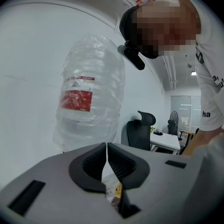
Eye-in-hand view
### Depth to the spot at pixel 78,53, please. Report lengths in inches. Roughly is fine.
Around 6 inches.

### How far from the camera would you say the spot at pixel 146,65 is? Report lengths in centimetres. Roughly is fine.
Depth: 110 centimetres.

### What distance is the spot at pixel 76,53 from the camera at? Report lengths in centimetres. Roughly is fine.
It's 15 centimetres away.

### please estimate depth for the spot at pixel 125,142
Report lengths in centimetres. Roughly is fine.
Roughly 71 centimetres from the viewpoint.

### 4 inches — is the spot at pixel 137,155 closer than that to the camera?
Yes

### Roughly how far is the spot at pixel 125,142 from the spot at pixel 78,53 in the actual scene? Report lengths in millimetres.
Roughly 814 millimetres.

